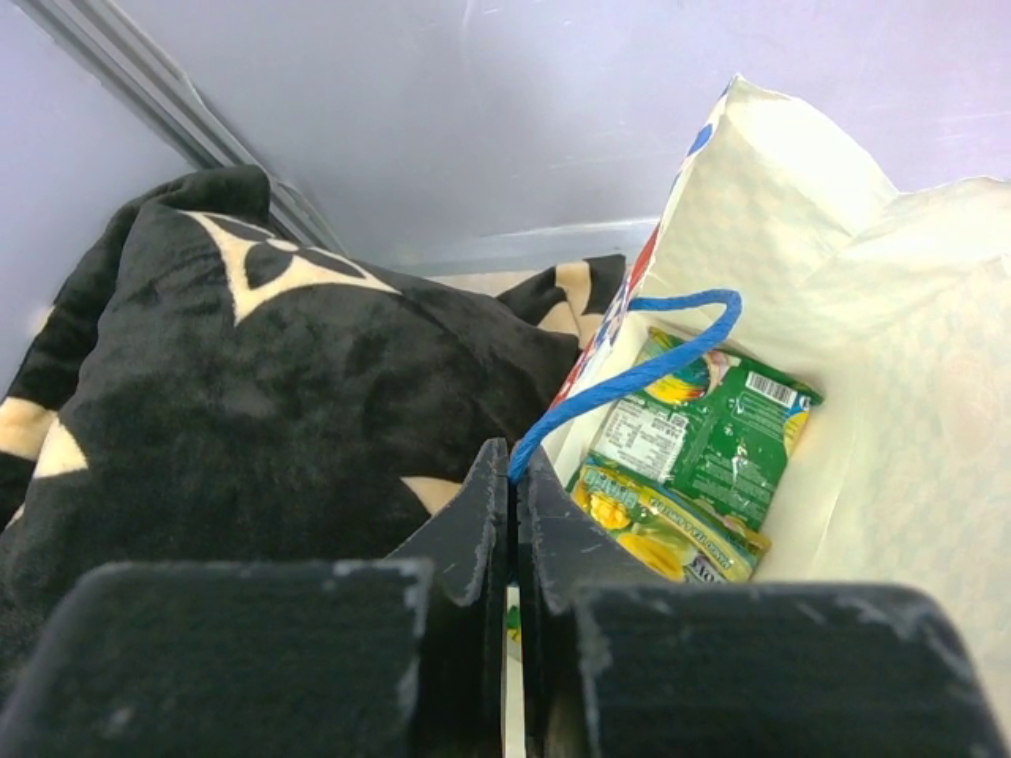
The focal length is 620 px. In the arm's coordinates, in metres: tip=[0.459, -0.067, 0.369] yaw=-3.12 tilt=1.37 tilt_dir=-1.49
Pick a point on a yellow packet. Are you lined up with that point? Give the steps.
Yellow packet: pixel (664, 537)
Going straight down, the gripper lands at: (607, 561)
Gap right in the picture: about 0.010 m
Gap up in the picture: about 0.053 m
Picture right, in the arm's axes = (cos(yaw), sin(yaw)) = (cos(-3.12), sin(-3.12)) = (-1.000, -0.022)
Picture up, in the arm's axes = (-sin(yaw), cos(yaw)) = (0.022, -1.000)
Move = gap right * picture right + gap up * picture up = 0.010 * (-1.000, -0.022) + 0.053 * (0.022, -1.000) = (-0.009, -0.053) m
Target = tip + move = (0.459, -0.067) + (-0.009, -0.053) = (0.450, -0.120) m
Length of the move = sqrt((-0.009)^2 + (-0.053)^2) = 0.054 m
Lined up (within 0.02 m)? 0.054 >= 0.02, so no
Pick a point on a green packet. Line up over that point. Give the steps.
Green packet: pixel (719, 435)
Going straight down, the gripper lands at: (607, 561)
Gap right in the picture: about 0.058 m
Gap up in the picture: about 0.124 m
Picture right, in the arm's axes = (cos(yaw), sin(yaw)) = (cos(-3.12), sin(-3.12)) = (-1.000, -0.022)
Picture up, in the arm's axes = (-sin(yaw), cos(yaw)) = (0.022, -1.000)
Move = gap right * picture right + gap up * picture up = 0.058 * (-1.000, -0.022) + 0.124 * (0.022, -1.000) = (-0.055, -0.125) m
Target = tip + move = (0.459, -0.067) + (-0.055, -0.125) = (0.404, -0.192) m
Length of the move = sqrt((-0.055)^2 + (-0.125)^2) = 0.137 m
Lined up already (within 0.02 m)? 0.137 >= 0.02, so no
